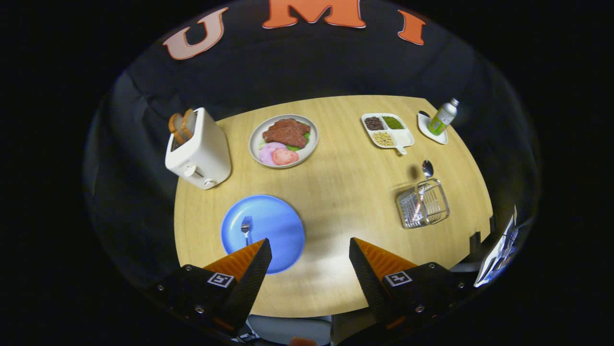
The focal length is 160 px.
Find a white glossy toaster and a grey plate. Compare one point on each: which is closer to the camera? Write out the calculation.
White glossy toaster: at (199, 151), depth ≈ 26.5 cm
Grey plate: at (304, 153), depth ≈ 40.9 cm
Comparison: 26.5 < 40.9
Closer: white glossy toaster
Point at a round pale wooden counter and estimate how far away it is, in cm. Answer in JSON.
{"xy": [345, 178], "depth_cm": 37.4}
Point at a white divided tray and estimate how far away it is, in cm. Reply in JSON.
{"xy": [387, 130], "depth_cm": 42.5}
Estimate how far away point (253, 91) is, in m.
0.49
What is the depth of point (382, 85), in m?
0.52
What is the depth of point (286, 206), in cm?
32.8
